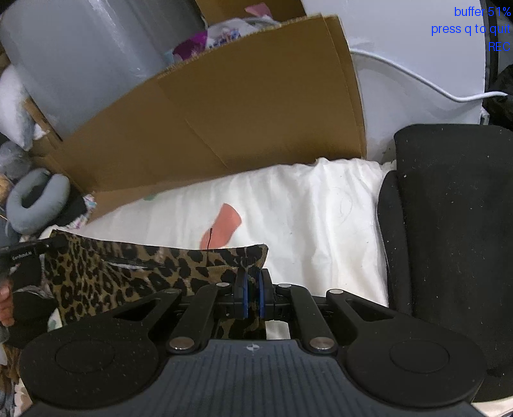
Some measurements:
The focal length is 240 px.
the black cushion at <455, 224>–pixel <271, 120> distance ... 231 mm
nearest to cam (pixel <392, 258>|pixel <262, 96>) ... pixel <392, 258>
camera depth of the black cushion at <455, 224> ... 151 mm
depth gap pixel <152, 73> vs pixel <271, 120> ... 85 mm
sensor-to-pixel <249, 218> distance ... 293 mm
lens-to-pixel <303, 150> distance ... 306 mm
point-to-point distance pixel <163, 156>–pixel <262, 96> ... 236 mm
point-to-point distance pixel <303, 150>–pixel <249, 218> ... 116 mm
